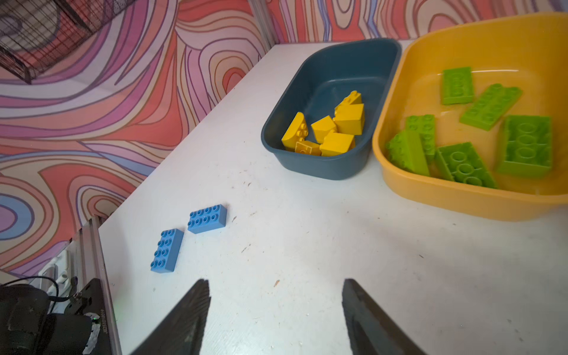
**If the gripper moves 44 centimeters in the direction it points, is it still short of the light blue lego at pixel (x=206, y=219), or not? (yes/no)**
no

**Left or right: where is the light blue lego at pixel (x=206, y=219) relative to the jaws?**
left

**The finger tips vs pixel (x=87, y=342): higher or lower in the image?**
higher

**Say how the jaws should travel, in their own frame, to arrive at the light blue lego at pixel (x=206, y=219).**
10.7 centimeters left; 12.0 centimeters down; 20.4 centimeters forward

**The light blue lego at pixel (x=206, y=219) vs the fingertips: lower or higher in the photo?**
higher

